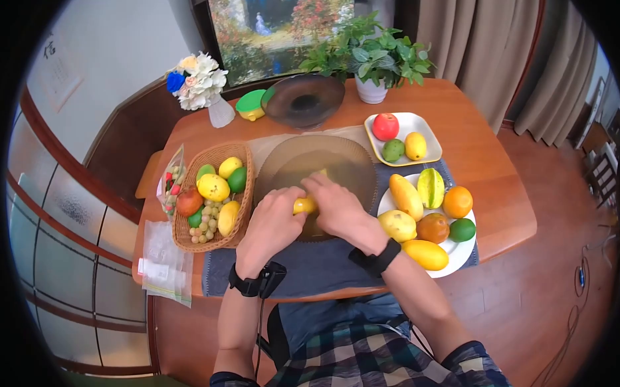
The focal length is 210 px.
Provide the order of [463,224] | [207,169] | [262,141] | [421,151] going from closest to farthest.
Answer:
1. [463,224]
2. [421,151]
3. [207,169]
4. [262,141]

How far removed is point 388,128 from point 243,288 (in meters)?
0.497

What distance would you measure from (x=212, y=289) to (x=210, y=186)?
0.247 m

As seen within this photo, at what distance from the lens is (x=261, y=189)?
1.618 feet

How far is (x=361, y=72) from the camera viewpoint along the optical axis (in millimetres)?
429

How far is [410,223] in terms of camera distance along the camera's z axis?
0.361m

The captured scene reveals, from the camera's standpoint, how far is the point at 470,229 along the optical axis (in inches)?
13.30

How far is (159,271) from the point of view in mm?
431

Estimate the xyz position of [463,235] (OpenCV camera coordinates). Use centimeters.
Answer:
(32.4, 9.1, 33.9)

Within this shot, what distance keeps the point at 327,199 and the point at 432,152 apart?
351mm

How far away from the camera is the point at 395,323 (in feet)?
1.397

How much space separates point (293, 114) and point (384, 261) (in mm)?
485

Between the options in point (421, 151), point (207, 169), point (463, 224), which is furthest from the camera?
point (207, 169)

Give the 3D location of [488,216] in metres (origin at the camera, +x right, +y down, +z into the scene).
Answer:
(0.472, 0.064, 0.389)

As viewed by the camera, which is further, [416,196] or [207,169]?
[207,169]

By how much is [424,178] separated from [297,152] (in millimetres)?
302

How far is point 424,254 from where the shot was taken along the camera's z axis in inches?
12.75

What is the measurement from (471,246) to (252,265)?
455 mm

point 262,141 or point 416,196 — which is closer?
point 416,196

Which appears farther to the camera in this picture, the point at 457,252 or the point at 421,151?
the point at 421,151

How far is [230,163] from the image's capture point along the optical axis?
0.517m

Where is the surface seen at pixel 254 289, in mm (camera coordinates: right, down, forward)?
(-86, 146, 283)

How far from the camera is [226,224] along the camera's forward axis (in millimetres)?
422
